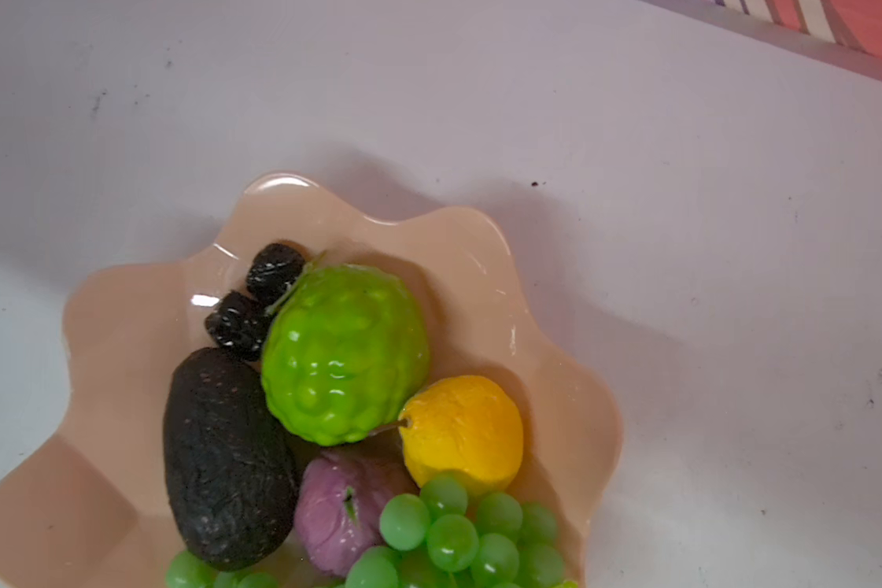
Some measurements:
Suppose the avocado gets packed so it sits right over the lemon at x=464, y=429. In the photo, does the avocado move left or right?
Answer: Right
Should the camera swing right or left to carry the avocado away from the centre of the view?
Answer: Right
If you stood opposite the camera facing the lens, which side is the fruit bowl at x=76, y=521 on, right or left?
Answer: Right
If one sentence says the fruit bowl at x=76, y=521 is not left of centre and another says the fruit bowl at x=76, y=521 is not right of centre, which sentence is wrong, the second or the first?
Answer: The first
